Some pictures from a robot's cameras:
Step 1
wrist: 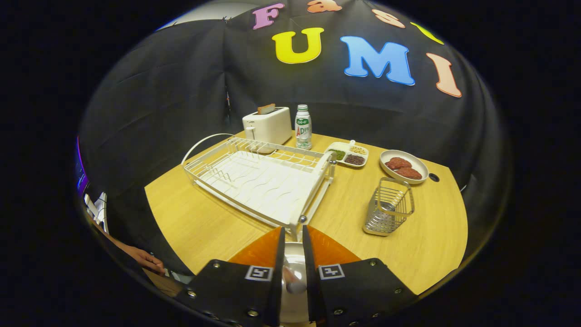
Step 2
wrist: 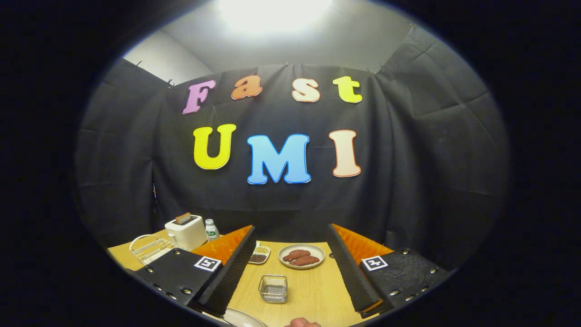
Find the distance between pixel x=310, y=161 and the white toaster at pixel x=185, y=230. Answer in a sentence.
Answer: The real-world distance between pixel x=310, y=161 and the white toaster at pixel x=185, y=230 is approximately 734 mm.
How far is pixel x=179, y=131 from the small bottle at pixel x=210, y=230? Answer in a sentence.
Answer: Measured in 3D, the distance from pixel x=179, y=131 to the small bottle at pixel x=210, y=230 is 789 mm.
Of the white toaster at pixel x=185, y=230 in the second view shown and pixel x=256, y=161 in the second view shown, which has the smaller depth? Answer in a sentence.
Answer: Checking the white toaster at pixel x=185, y=230 in the second view shown against pixel x=256, y=161 in the second view shown, the one with less depth is the white toaster at pixel x=185, y=230 in the second view shown.
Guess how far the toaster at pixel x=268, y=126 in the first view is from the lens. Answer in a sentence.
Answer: The z-distance from the camera to the toaster at pixel x=268, y=126 in the first view is 493 mm.
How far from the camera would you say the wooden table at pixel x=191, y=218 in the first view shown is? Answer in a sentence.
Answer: The scene depth at the wooden table at pixel x=191, y=218 in the first view shown is 295 mm.
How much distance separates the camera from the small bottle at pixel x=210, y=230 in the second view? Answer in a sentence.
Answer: The small bottle at pixel x=210, y=230 in the second view is at a depth of 514 mm.
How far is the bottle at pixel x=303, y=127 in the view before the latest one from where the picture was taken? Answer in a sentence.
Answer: The z-distance from the camera to the bottle at pixel x=303, y=127 in the view before the latest one is 517 mm.
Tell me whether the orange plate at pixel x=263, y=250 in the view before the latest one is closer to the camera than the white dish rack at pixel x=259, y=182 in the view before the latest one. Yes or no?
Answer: Yes.
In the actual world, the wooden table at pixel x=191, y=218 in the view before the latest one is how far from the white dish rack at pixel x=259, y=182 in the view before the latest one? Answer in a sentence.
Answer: The wooden table at pixel x=191, y=218 in the view before the latest one and the white dish rack at pixel x=259, y=182 in the view before the latest one sit about 228 mm from each other.
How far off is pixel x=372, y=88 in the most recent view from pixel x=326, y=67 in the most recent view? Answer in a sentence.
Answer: The distance separating pixel x=326, y=67 in the most recent view and pixel x=372, y=88 in the most recent view is roughly 376 mm.
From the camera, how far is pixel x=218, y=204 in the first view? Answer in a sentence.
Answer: Pixel x=218, y=204 in the first view lies at roughly 347 mm from the camera.
